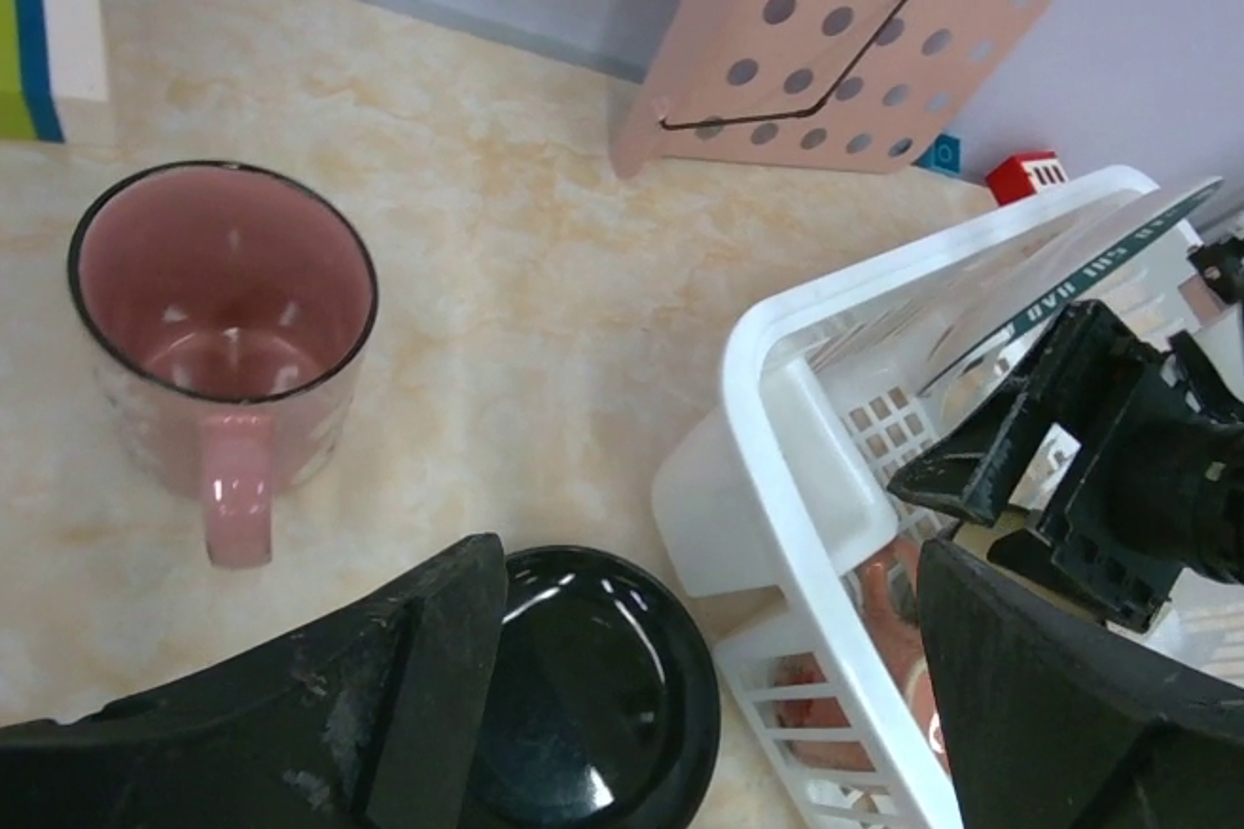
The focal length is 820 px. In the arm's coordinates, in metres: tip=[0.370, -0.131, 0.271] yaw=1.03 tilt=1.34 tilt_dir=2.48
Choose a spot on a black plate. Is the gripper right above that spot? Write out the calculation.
Black plate: pixel (599, 727)
Going straight down, the gripper lands at: (429, 719)
Gap right in the image: about 0.074 m
Gap up in the image: about 0.000 m
Image right, in the arm's axes = (cos(yaw), sin(yaw)) = (cos(1.03), sin(1.03)) = (0.515, 0.857)
Image up, in the arm's axes = (-sin(yaw), cos(yaw)) = (-0.857, 0.515)
Move = gap right * image right + gap up * image up = 0.074 * (0.515, 0.857) + 0.000 * (-0.857, 0.515) = (0.038, 0.063) m
New position = tip + move = (0.370, -0.131) + (0.038, 0.063) = (0.408, -0.068) m
Distance to move = sqrt(0.038^2 + 0.063^2) = 0.074 m
Lined up (within 0.02 m)? 0.074 >= 0.02, so no
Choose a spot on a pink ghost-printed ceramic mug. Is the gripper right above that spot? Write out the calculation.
Pink ghost-printed ceramic mug: pixel (220, 265)
Going straight down, the gripper lands at: (429, 719)
Gap right in the image: about -0.115 m
Gap up in the image: about 0.153 m
Image right, in the arm's axes = (cos(yaw), sin(yaw)) = (cos(1.03), sin(1.03)) = (0.515, 0.857)
Image up, in the arm's axes = (-sin(yaw), cos(yaw)) = (-0.857, 0.515)
Move = gap right * image right + gap up * image up = -0.115 * (0.515, 0.857) + 0.153 * (-0.857, 0.515) = (-0.190, -0.020) m
New position = tip + move = (0.370, -0.131) + (-0.190, -0.020) = (0.180, -0.151) m
Distance to move = sqrt((-0.190)^2 + (-0.020)^2) = 0.191 m
Lined up (within 0.02 m)? 0.191 >= 0.02, so no
